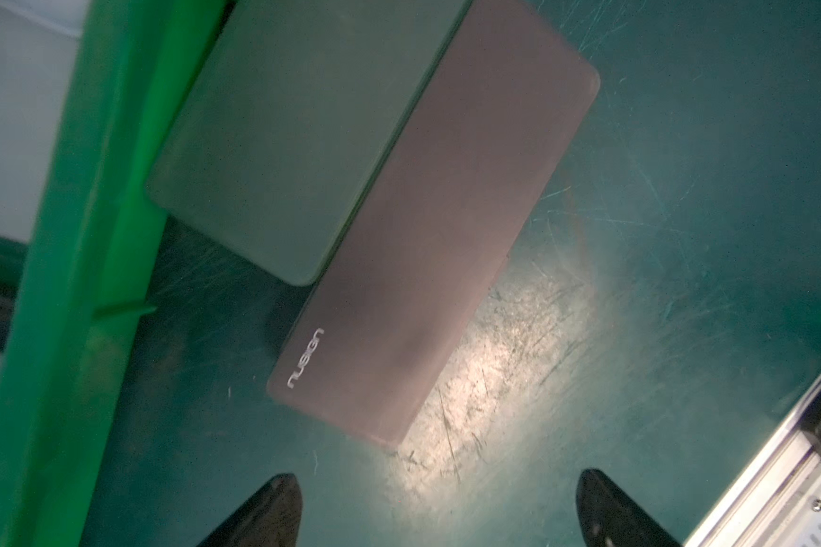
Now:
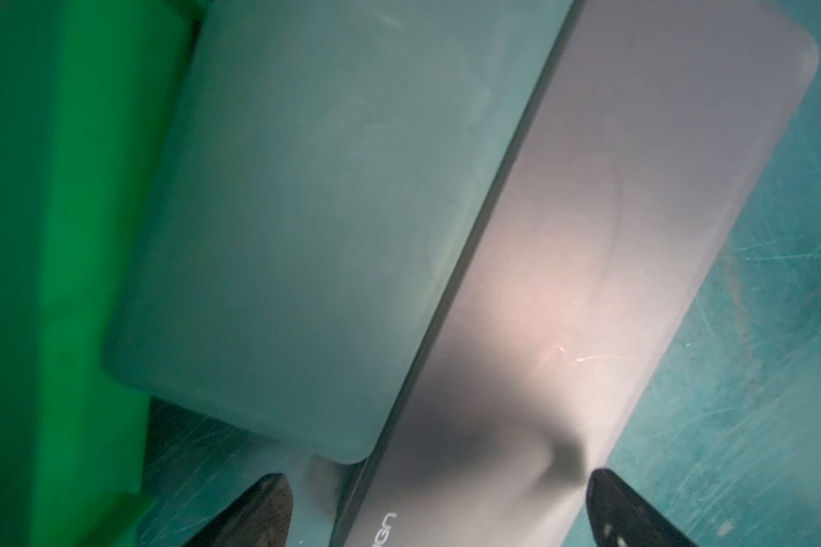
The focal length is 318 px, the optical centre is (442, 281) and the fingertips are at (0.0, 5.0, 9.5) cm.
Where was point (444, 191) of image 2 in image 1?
[371, 120]
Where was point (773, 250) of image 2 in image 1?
[605, 214]
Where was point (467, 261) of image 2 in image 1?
[382, 165]
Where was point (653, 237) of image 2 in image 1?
[500, 174]
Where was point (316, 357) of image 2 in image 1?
[284, 208]
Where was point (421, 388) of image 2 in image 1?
[348, 242]
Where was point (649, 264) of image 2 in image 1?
[497, 190]
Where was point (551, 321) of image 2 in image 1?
[435, 215]
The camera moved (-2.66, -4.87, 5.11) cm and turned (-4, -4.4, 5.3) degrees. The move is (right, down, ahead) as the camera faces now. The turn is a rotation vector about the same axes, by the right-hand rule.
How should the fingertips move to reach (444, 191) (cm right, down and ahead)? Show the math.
In image 1: (371, 120)
Lens distortion: small, but non-square pixels can throw off triangulation
Depth by eye ≈ 8.1 cm
Right of the camera ≈ 0.1 cm
Down from the camera ≈ -2.1 cm
Offset = (right, down, depth) - fingertips = (0.1, -2.1, 8.1) - (0.0, 5.0, 9.5) = (0.1, -7.1, -1.4) cm
Would the fingertips close on that exact spot? no
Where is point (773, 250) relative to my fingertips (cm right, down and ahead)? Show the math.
In image 1: (605, 214)
Lens distortion: small
Without the rotation = (605, 214) rotated by (4, 4.4, -5.3) degrees = (632, 170)
Parallax in x = 632 - 773 = -141 px
Pixels from centre = 632 - 442 = 190 px
Depth = (focal length × move right - pixels from centre × move ahead) / parallax = (318 × (-2.66) - 190 × 5.11) / (-141) = (-845.88 - 970.9) / (-141) = -1816.78 / (-141) = 12.9 cm
Right of the camera = (x - centre x) × depth / focal length = (773 - 442) × 12.9 / 318 = 13.4 cm
Down from the camera = (y - centre y) × depth / focal length = (250 - 281) × 12.9 / 318 = -1.3 cm
Offset = (right, down, depth) - fingertips = (13.4, -1.3, 12.9) - (0.0, 5.0, 9.5) = (13.4, -6.3, 3.4) cm
Would the fingertips close on that exact spot? no
